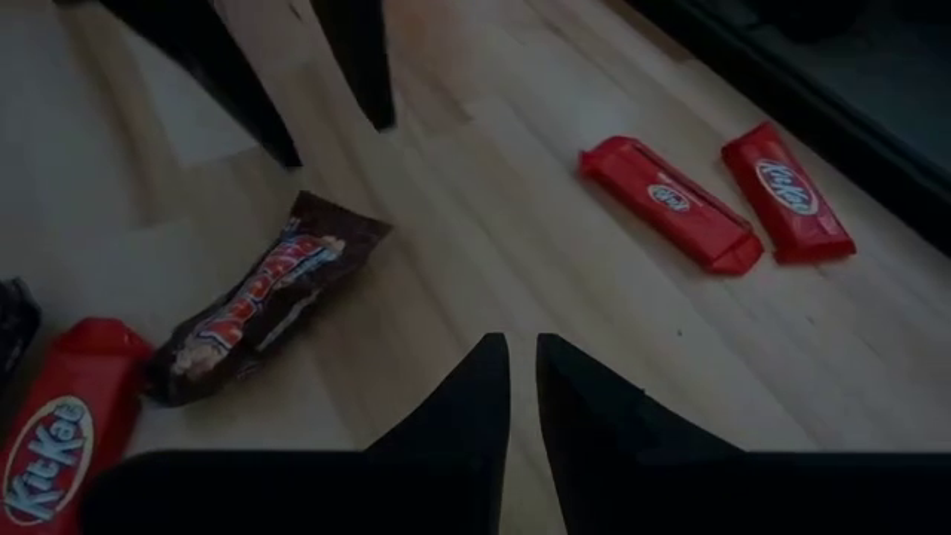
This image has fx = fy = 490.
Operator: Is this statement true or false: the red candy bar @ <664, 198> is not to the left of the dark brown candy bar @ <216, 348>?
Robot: true
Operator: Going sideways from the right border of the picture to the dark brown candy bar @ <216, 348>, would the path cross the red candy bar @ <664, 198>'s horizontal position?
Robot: yes
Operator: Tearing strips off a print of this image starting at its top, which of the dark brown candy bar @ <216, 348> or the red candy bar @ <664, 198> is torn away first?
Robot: the red candy bar
